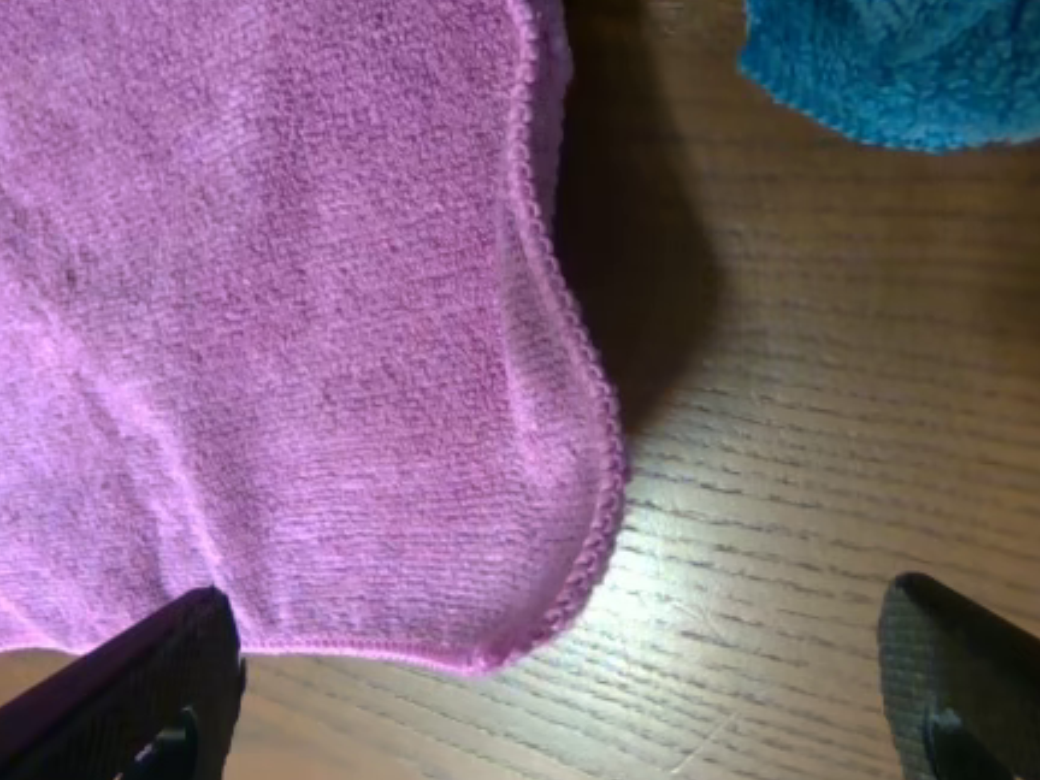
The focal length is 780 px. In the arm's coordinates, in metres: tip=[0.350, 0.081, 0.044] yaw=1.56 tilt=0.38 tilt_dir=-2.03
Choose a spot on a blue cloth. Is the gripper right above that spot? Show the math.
Blue cloth: pixel (947, 34)
Going straight down, the gripper lands at: (620, 509)
Gap right in the picture ≈ 0.040 m
Gap up in the picture ≈ 0.071 m
Picture right, in the arm's axes = (cos(yaw), sin(yaw)) = (cos(1.56), sin(1.56)) = (0.011, 1.000)
Picture up, in the arm's axes = (-sin(yaw), cos(yaw)) = (-1.000, 0.011)
Move = gap right * picture right + gap up * picture up = 0.040 * (0.011, 1.000) + 0.071 * (-1.000, 0.011) = (-0.071, 0.041) m
Goal = tip + move = (0.350, 0.081) + (-0.071, 0.041) = (0.279, 0.122) m
Distance to move = sqrt((-0.071)^2 + 0.041^2) = 0.082 m
Lined up (within 0.02 m)? 0.082 >= 0.02, so no
